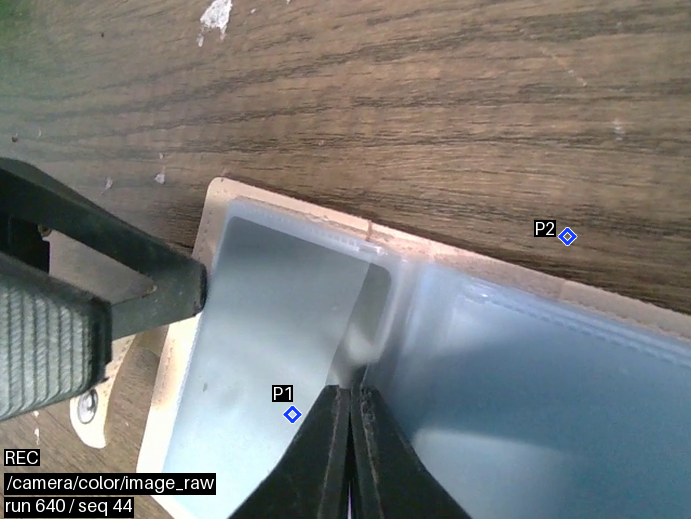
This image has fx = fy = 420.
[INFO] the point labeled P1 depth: 10 centimetres.
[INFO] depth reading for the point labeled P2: 8 centimetres.
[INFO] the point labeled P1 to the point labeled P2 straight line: 7 centimetres.
